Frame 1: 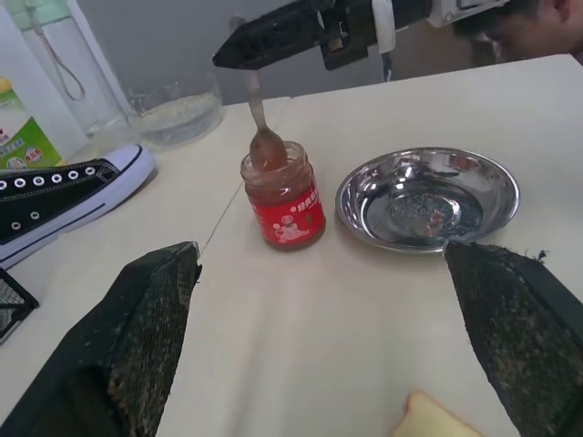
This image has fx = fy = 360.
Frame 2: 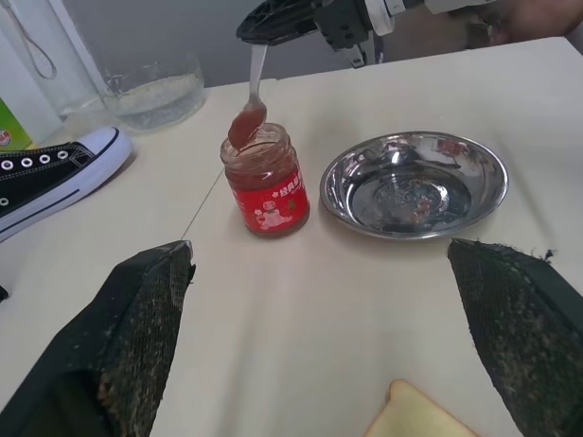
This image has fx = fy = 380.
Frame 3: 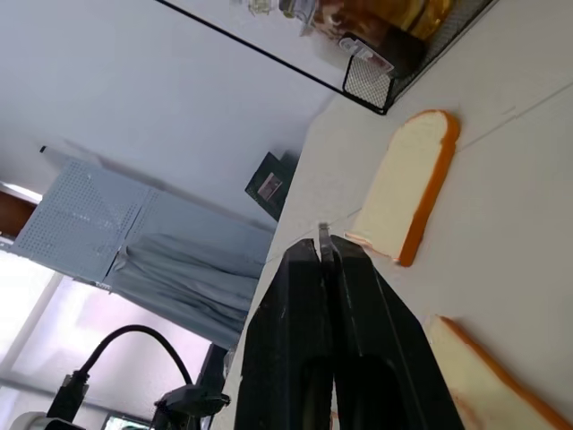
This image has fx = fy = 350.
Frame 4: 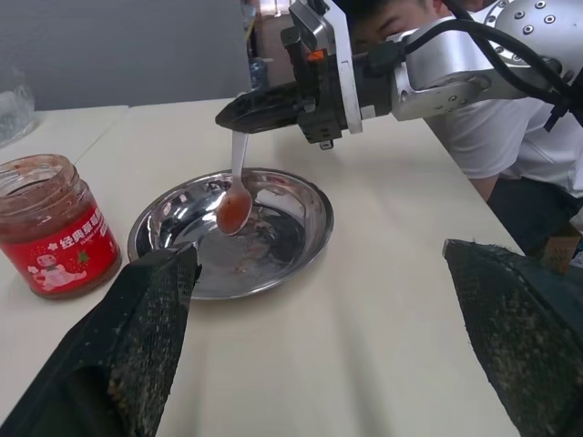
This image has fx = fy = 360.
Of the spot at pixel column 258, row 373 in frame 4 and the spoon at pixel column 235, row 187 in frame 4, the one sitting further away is the spoon at pixel column 235, row 187 in frame 4.
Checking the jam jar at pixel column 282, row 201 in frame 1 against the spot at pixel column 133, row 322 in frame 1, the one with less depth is the spot at pixel column 133, row 322 in frame 1.
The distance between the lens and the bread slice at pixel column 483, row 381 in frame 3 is 16 centimetres.
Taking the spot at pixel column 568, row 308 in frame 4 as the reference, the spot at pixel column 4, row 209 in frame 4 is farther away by 13 centimetres.
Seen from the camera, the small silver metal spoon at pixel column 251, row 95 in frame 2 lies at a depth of 29 centimetres.
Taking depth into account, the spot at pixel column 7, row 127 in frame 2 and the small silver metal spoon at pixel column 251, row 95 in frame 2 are 40 centimetres apart.
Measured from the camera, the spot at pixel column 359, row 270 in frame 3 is 7 centimetres away.
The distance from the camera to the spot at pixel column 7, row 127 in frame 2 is 49 centimetres.
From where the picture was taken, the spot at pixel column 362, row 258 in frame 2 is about 28 centimetres away.
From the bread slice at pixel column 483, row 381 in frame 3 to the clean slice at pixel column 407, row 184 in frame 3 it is 17 centimetres.
